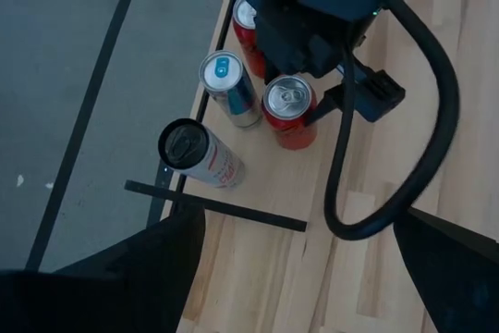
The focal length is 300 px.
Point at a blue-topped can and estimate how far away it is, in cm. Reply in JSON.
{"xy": [225, 78], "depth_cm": 33.8}
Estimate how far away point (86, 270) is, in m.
0.059
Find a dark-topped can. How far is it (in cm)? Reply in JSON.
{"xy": [193, 152], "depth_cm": 30.0}
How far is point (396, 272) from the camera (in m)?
0.439
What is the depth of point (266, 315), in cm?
44.8
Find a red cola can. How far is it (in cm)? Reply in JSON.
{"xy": [290, 96], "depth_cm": 33.5}
